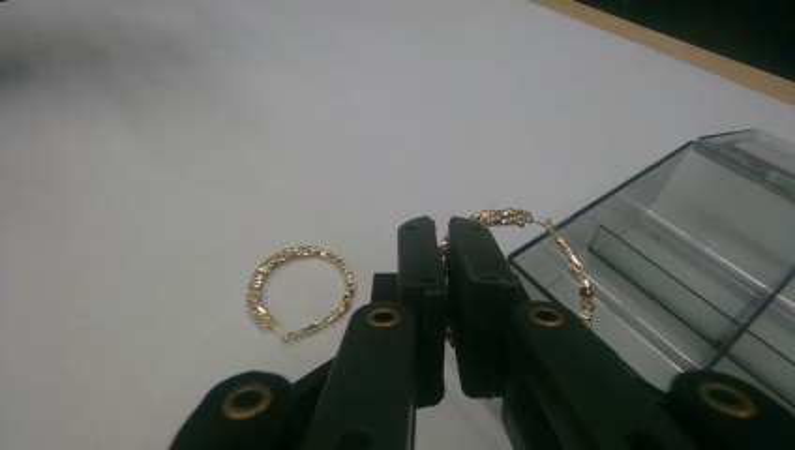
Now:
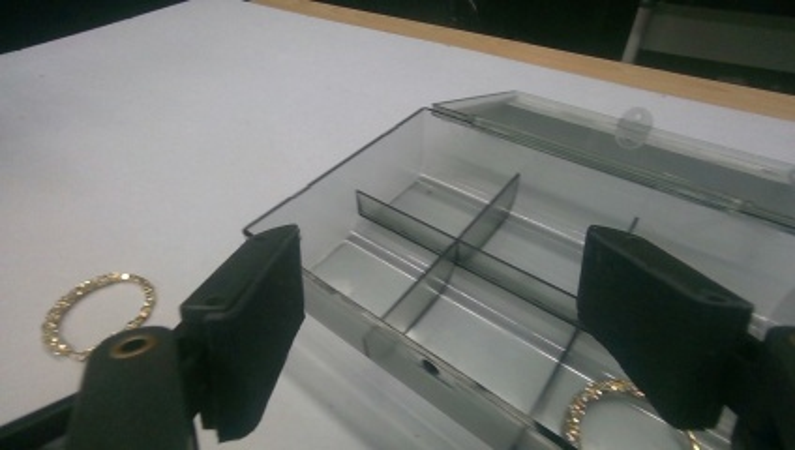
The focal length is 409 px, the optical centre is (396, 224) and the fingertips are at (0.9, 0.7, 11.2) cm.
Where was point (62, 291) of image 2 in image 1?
[261, 252]
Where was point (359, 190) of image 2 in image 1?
[603, 225]
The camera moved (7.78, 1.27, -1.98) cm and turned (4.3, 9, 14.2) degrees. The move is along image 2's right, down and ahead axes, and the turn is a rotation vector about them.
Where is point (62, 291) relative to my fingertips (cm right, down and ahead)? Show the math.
In image 1: (261, 252)
Lens distortion: small
With the camera's turn undone = (261, 252) rotated by (-4.3, -9, -14.2) degrees = (200, 329)
Parallax in x = 200 - 62 = 138 px
Pixels from centre = 200 - 396 = -196 px
Depth = (focal length * move right - pixels from centre * move ahead) / parallax = (409 * 7.78 - (-196) * (-1.98)) / 138 = (3182.02 - 388.08) / 138 = 2793.94 / 138 = 20.2 cm
Right of the camera ≈ -16.7 cm
Down from the camera ≈ 3.3 cm
Offset = (right, down, depth) - fingertips = (-16.7, 3.3, 20.2) - (0.9, 0.7, 11.2) = (-17.6, 2.6, 9.0) cm
Would closing now pinch that exact spot? no
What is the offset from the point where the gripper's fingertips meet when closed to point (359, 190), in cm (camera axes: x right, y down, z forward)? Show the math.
In image 1: (603, 225)
Lens distortion: small
With the camera's turn undone = (603, 225) rotated by (-4.3, -9, -14.2) degrees = (526, 214)
Parallax in x = 526 - 359 = 167 px
Pixels from centre = 526 - 396 = 130 px
Depth = (focal length * move right - pixels from centre * move ahead) / parallax = (409 * 7.78 - 130 * (-1.98)) / 167 = (3182.02 - (-257.4)) / 167 = 3439.42 / 167 = 20.6 cm
Right of the camera = (x - centre x) * depth / focal length = (359 - 396) * 20.6 / 409 = -1.9 cm
Down from the camera = (y - centre y) * depth / focal length = (190 - 224) * 20.6 / 409 = -1.7 cm
Offset = (right, down, depth) - fingertips = (-1.9, -1.7, 20.6) - (0.9, 0.7, 11.2) = (-2.8, -2.4, 9.4) cm
Would closing now pinch that exact spot? no
